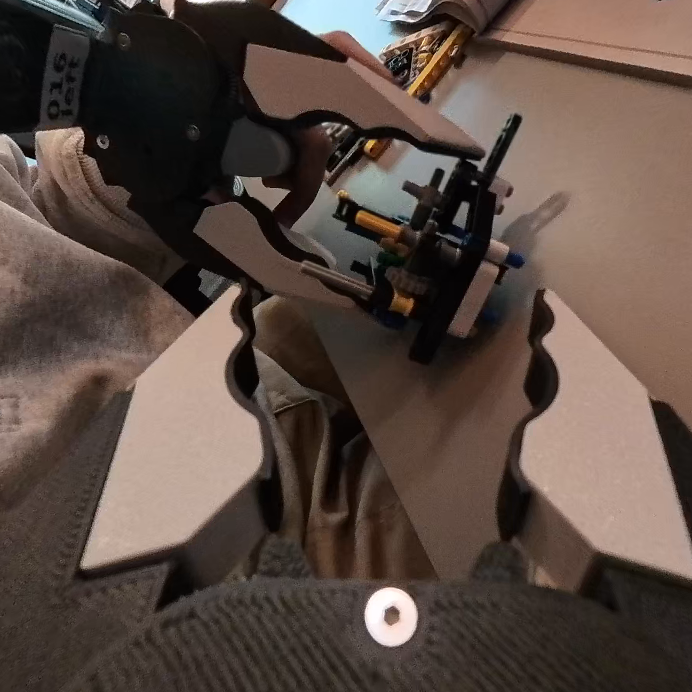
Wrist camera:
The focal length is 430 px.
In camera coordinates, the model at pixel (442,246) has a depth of 15.3 cm.
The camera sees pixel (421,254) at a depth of 15.5 cm.
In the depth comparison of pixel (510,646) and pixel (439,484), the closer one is pixel (510,646).
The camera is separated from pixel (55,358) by 24.3 cm.
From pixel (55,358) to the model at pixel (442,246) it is 20.9 cm.
